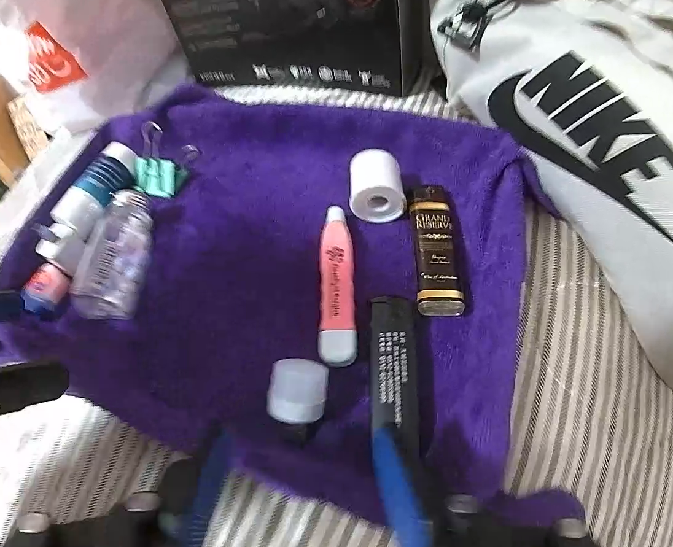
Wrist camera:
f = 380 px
How far into the scene is point [162, 511], counting from the camera? In cm, please. -> 6.2 centimeters.
Report the depth value at point [159, 28]. In cm, please. -> 28.4 centimeters.
At what distance from the camera does point [98, 468] appear? In cm, please. -> 15.5 centimeters.
Is point [562, 375] in front of point [220, 464], as seen from the camera? -> No.
Tell me how far it is between point [37, 420] and point [162, 511]. In cm, please. -> 19.5 centimeters.
